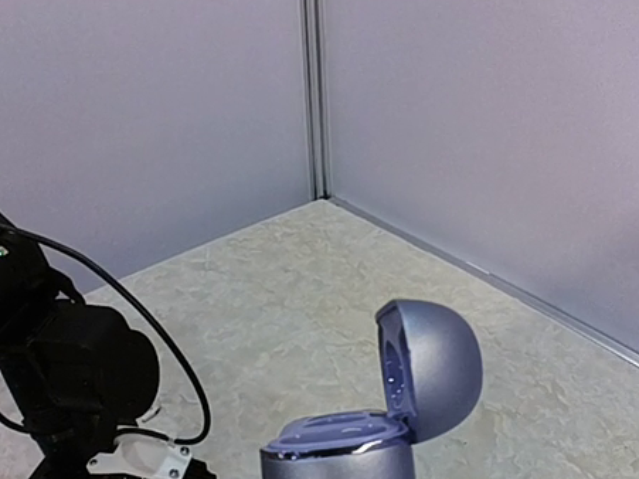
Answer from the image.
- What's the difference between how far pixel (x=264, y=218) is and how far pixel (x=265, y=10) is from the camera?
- 6.9 in
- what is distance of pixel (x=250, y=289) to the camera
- 27.7 in
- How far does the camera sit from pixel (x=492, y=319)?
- 23.8 in
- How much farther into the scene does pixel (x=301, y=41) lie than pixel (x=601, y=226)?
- 12.7 in
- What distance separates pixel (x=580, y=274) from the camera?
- 22.8 in
